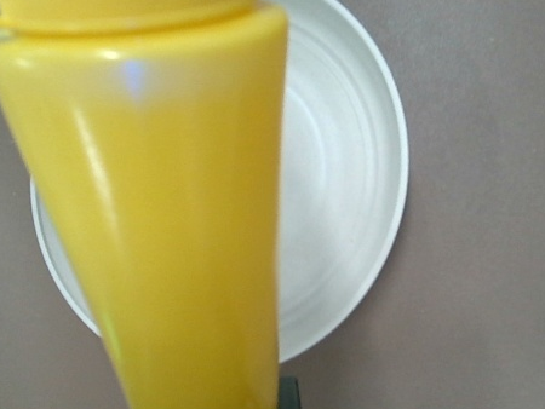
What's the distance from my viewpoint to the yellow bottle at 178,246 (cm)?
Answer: around 7 centimetres
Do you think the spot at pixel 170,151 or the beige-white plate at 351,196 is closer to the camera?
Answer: the spot at pixel 170,151
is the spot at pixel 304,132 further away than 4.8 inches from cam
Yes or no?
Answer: yes
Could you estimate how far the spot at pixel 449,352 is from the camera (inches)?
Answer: around 8 inches
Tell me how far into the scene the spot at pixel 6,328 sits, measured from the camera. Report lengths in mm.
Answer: around 286 millimetres
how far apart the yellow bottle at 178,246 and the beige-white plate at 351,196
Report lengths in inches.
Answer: around 6 inches
